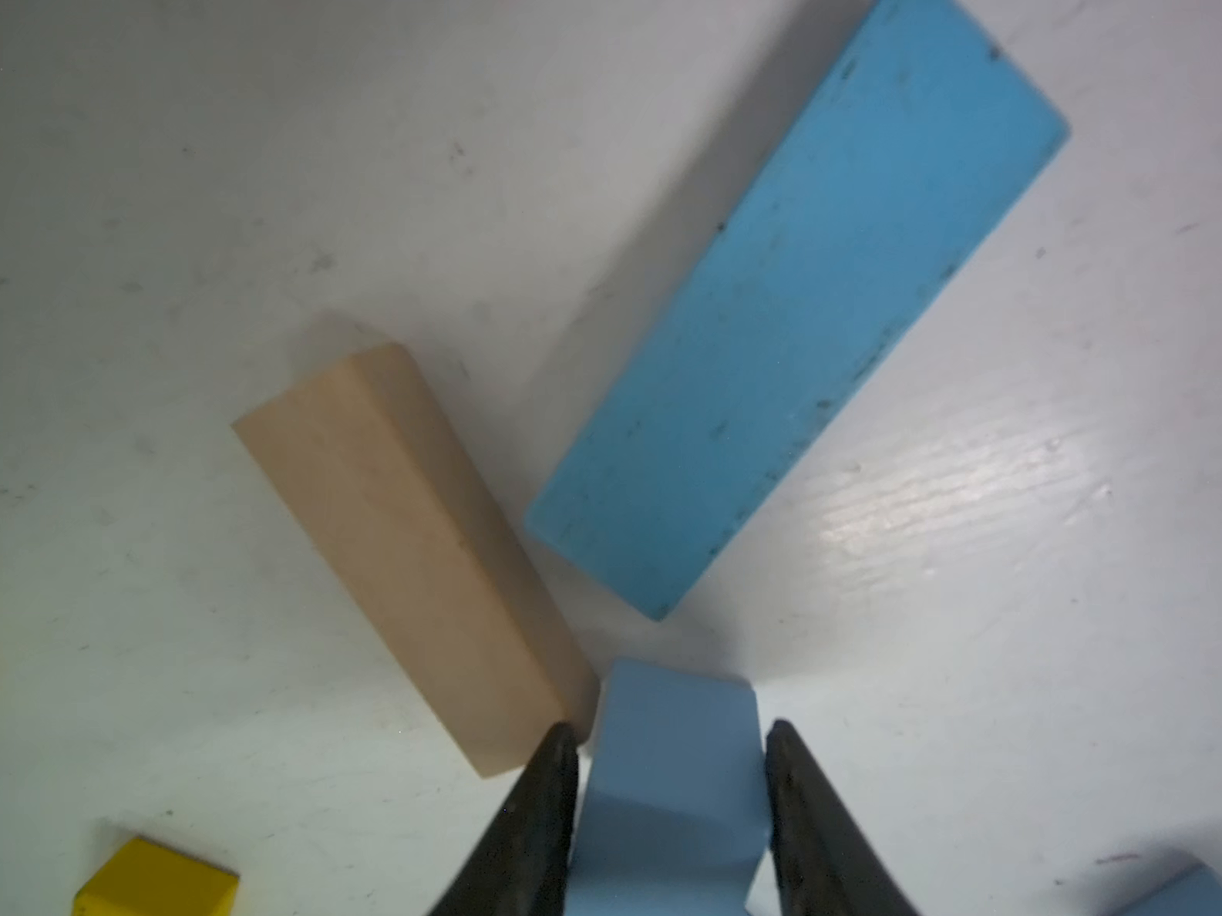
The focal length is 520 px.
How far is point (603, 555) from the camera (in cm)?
8.5
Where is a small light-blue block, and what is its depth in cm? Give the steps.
Pixel: (674, 817)
Endpoints: (586, 790), (770, 827)
Apparent size = sqrt((770 - 586)**2 + (827 - 790)**2) = 188 px
Actual size ~ 2.9 cm
Depth = focal length * actual size / apparent size = 520 * 2.9 / 188 = 8.0 cm
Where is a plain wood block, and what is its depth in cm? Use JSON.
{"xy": [355, 448], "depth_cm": 8.0}
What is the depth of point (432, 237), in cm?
8.2
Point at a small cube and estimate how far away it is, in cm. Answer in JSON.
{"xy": [149, 888], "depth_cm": 12.6}
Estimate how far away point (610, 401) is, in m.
0.076
